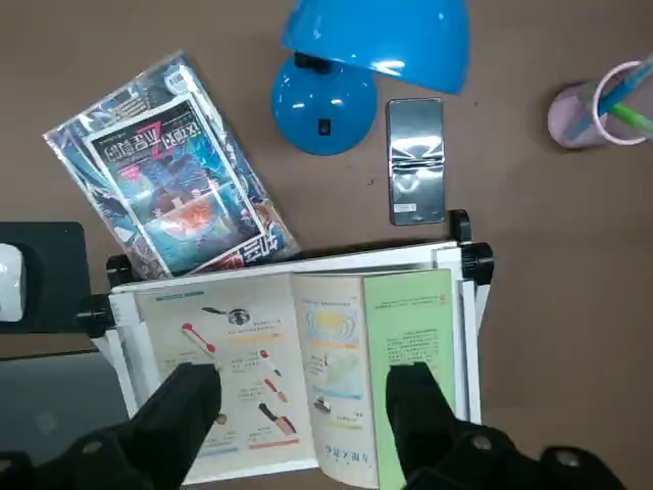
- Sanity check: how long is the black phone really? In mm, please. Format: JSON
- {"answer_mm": 169}
